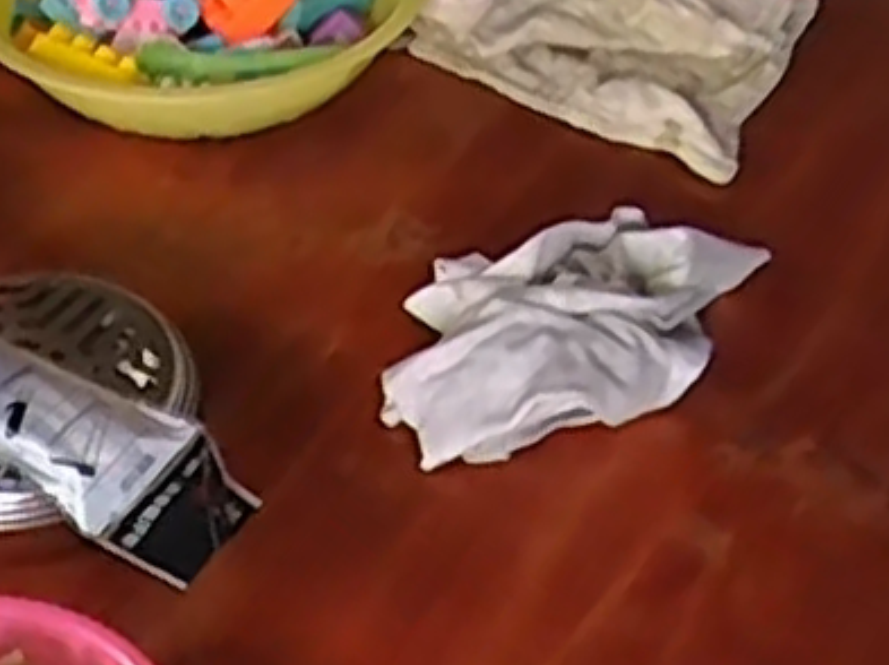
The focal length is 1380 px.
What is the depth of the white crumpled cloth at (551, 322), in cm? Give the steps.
Edge pixels: (382, 376), (769, 258)
True size: about 18.4 cm
Size in the image = sqrt((769 - 382)^2 + (376 - 258)^2) = 405 px
Distance from the camera = focal length * true size / size in the image = 1380 * 18.4 / 405 = 62.7 cm
